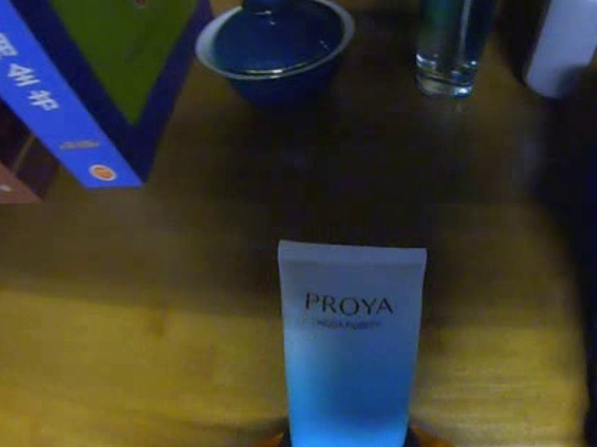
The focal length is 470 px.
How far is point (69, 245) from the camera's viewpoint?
0.231 m

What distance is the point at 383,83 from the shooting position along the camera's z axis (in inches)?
10.07

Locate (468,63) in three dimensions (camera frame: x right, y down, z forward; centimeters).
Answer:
(8.4, -9.5, 21.5)

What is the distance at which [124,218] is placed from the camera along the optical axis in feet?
0.769

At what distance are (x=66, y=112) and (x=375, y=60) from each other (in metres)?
0.177

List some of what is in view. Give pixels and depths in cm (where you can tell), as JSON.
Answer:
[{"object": "lidded blue bowl", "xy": [277, 46], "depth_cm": 20.9}, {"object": "blue tube", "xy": [350, 397]}, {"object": "wooden countertop", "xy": [109, 353], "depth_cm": 19.5}]

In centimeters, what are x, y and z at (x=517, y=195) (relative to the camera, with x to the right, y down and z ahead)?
(10.3, -1.7, 20.6)

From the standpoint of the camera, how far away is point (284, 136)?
245 millimetres

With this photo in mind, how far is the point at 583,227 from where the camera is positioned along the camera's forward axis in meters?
0.184

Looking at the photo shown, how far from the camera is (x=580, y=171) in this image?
207mm

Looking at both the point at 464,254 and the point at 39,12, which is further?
the point at 464,254

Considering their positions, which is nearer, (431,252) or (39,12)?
(39,12)

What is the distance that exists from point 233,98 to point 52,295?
0.529 feet

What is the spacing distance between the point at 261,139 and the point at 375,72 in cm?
8.3

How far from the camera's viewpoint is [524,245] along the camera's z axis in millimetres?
192

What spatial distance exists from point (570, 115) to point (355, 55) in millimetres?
134

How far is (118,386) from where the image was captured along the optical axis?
187mm
